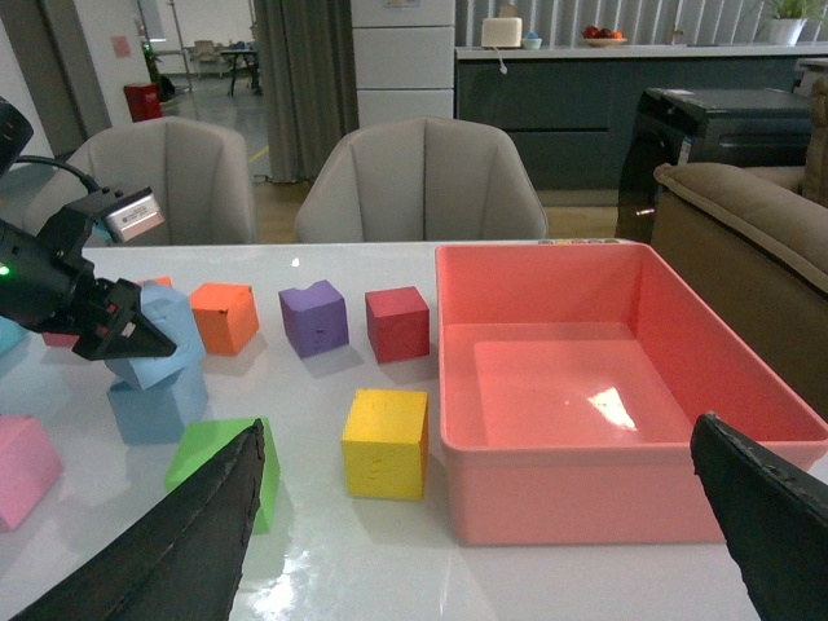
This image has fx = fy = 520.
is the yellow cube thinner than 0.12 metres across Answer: yes
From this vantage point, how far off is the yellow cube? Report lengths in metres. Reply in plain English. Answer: The depth is 0.378 metres.
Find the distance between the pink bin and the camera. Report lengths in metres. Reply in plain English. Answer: Around 0.333 metres.
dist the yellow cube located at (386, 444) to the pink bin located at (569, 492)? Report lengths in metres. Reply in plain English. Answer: Estimated: 0.131 metres.
